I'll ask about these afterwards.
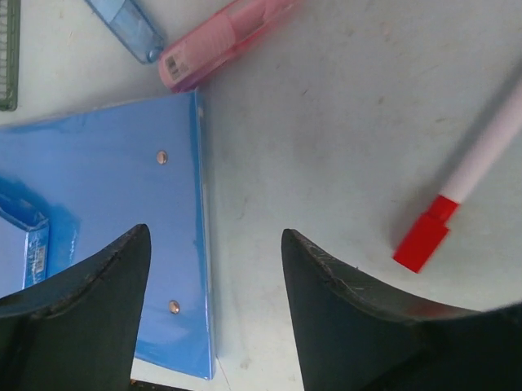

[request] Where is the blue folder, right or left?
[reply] left
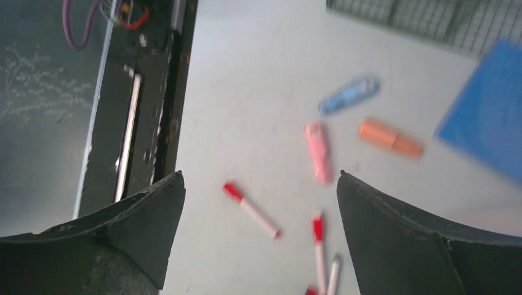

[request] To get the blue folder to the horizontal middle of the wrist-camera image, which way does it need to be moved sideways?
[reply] left
